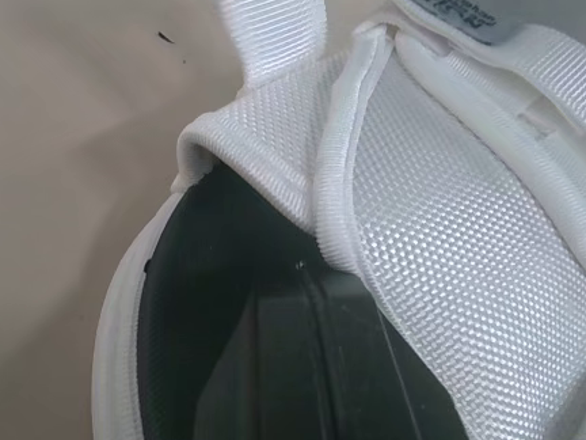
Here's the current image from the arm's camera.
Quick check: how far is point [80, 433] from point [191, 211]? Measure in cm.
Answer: Approx. 4.3 centimetres.
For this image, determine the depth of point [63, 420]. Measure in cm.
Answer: Approx. 8.4 centimetres.
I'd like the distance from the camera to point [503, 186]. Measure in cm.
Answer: Approx. 11.0 centimetres.
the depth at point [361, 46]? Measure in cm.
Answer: Approx. 11.4 centimetres.
